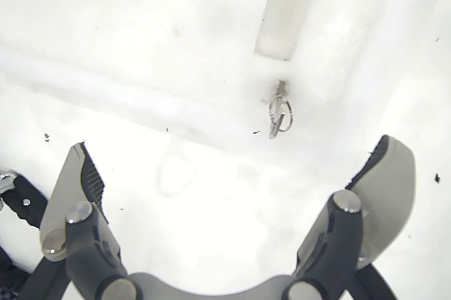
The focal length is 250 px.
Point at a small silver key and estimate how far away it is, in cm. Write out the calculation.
Pixel: (280, 113)
Endpoints: (280, 80), (281, 131)
Size in pixels = √((281 - 280)² + (131 - 80)²) = 51 px
True size ≈ 3.2 cm
Distance from the camera = focal length · true size / size in pixels = 250 · 3.2 / 51 = 15.7 cm
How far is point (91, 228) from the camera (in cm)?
8.2
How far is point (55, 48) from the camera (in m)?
0.17
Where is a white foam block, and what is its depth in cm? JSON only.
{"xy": [68, 36], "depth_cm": 16.4}
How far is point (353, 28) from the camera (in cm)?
12.8
